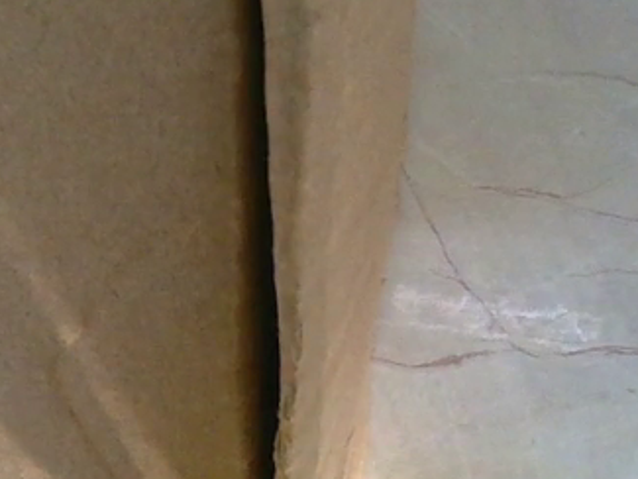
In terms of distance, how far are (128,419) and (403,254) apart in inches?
2.08

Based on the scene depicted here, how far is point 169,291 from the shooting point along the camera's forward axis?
0.115 m

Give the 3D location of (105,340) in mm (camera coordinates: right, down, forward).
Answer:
(-35, 16, 122)

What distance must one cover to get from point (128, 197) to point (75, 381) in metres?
0.036

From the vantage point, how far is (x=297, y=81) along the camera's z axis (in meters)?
0.092

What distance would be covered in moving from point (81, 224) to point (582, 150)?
7.2 centimetres

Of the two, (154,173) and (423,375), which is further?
(423,375)

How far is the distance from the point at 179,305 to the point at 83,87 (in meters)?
0.034

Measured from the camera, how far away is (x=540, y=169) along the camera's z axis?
0.364 ft

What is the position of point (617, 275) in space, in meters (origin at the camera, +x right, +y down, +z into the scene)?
(0.043, 0.006, 0.116)

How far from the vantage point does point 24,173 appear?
0.115 metres

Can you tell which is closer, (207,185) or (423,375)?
(207,185)

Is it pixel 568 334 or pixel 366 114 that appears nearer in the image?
pixel 366 114

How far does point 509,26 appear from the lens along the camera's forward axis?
103 millimetres

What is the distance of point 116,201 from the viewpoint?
0.370 feet

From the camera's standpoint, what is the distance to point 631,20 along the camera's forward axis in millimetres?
100

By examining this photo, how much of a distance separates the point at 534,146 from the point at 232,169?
41 millimetres

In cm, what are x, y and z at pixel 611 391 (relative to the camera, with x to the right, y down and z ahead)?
(4.6, 2.4, 12.5)

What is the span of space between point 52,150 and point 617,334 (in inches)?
3.50

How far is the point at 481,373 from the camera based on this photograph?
0.128 metres

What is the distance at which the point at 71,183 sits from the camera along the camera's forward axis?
0.373ft
